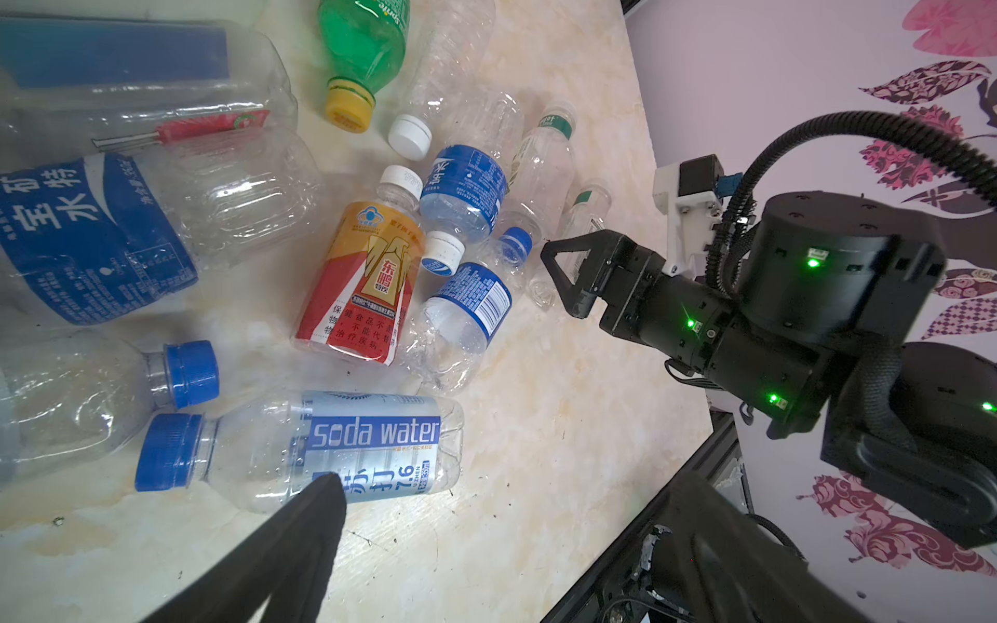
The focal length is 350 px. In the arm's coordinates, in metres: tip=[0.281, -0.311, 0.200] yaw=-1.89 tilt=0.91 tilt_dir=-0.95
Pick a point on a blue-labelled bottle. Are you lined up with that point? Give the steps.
Blue-labelled bottle: at (386, 439)
Spot straight below the gripper: (358, 438)
Error right in the image ≈ 0.015 m
Error up in the image ≈ -0.002 m
Image right, in the arm's axes = (cos(yaw), sin(yaw)) = (cos(-1.89), sin(-1.89)) = (-0.314, -0.949)
Image up, in the arm's axes = (-sin(yaw), cos(yaw)) = (0.949, -0.314)
Move = error right × image right + error up × image up = 0.015 × (-0.314, -0.949) + (-0.002) × (0.949, -0.314) = (-0.007, -0.014) m
New position = tip + move = (0.281, -0.311) + (-0.007, -0.014) = (0.274, -0.325) m
Distance to move = √((-0.007)² + (-0.014)²) = 0.016 m
Lined up (within 0.02 m)? 0.016 < 0.02, so yes
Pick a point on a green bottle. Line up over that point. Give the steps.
Green bottle: at (365, 27)
Spot straight below the gripper: (358, 438)
Error right in the image ≈ -0.017 m, after correcting for the viewing angle (in raw pixels, the point is right of the landing spot)
Error up in the image ≈ 0.250 m
Image right, in the arm's axes = (cos(yaw), sin(yaw)) = (cos(-1.89), sin(-1.89)) = (-0.314, -0.949)
Image up, in the arm's axes = (-sin(yaw), cos(yaw)) = (0.949, -0.314)
Move = error right × image right + error up × image up = -0.017 × (-0.314, -0.949) + 0.250 × (0.949, -0.314) = (0.243, -0.062) m
New position = tip + move = (0.281, -0.311) + (0.243, -0.062) = (0.524, -0.373) m
Distance to move = √(0.243² + (-0.062)²) = 0.251 m
Lined up before the move (within 0.02 m)? 0.251 ≥ 0.02, so no
